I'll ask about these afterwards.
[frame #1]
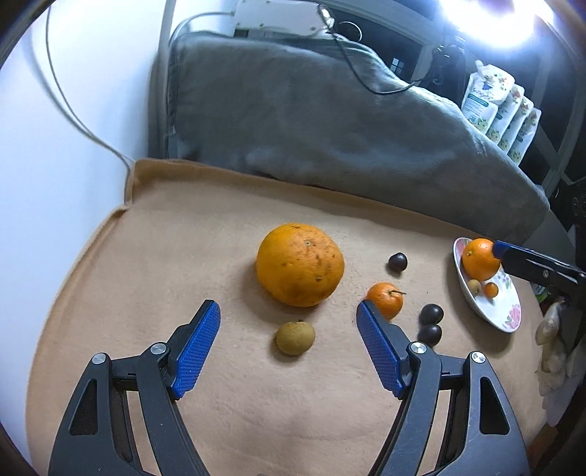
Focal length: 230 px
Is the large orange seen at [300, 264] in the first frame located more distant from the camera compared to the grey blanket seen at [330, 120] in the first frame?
no

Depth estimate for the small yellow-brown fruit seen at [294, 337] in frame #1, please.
0.151 metres

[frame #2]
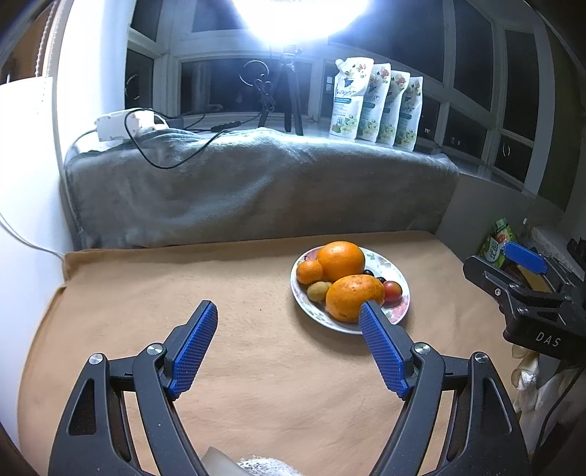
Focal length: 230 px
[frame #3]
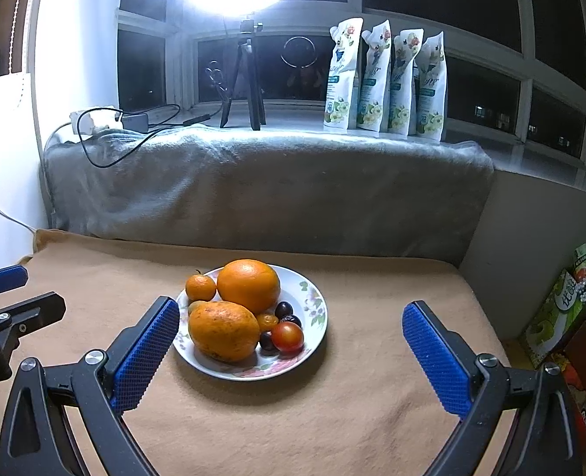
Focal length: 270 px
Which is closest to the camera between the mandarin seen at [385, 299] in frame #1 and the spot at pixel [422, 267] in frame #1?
the mandarin seen at [385, 299] in frame #1

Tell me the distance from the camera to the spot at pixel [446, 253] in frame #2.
0.432 metres

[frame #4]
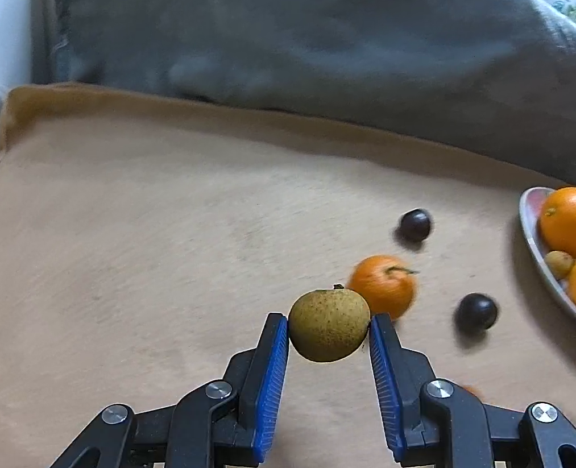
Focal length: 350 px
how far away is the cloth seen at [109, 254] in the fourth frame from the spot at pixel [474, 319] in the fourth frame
0.213 metres

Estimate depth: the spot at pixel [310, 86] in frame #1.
0.206 metres

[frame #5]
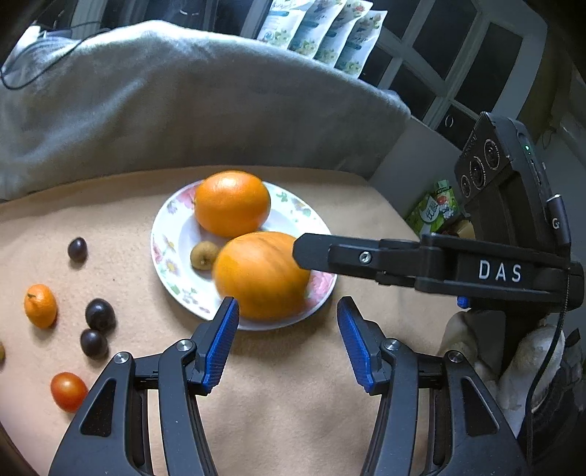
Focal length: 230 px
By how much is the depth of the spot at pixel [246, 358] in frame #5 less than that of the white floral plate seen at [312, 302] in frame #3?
0.158 metres

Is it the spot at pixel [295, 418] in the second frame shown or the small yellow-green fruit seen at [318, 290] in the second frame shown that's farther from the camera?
the small yellow-green fruit seen at [318, 290] in the second frame shown

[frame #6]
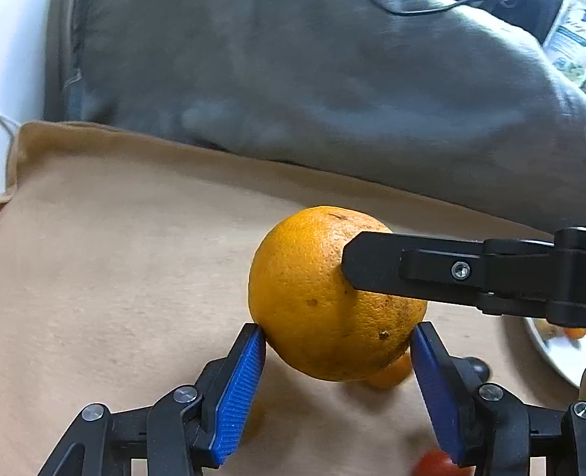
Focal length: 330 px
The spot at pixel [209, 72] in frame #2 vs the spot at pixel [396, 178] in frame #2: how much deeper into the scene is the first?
0.403 metres

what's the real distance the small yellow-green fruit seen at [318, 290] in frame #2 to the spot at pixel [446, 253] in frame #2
0.362 metres

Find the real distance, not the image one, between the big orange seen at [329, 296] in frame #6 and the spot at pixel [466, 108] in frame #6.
0.214 metres

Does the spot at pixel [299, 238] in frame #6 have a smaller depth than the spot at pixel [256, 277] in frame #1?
yes

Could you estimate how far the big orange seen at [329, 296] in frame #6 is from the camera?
0.106 metres

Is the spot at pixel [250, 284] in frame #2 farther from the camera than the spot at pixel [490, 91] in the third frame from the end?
yes

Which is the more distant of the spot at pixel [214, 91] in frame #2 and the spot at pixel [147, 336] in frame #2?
the spot at pixel [214, 91] in frame #2

